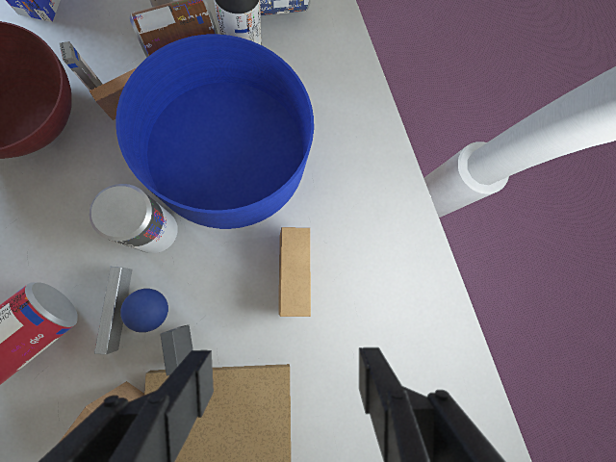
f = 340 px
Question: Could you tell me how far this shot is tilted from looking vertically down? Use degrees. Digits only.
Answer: 12

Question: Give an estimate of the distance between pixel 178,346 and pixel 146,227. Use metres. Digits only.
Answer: 0.145

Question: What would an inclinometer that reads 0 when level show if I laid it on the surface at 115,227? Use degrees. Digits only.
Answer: 0

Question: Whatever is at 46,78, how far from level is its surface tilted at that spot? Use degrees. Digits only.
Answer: 49

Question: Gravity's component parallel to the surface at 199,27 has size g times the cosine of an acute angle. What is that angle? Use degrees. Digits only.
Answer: 46

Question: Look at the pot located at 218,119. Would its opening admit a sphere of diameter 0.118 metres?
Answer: Yes.

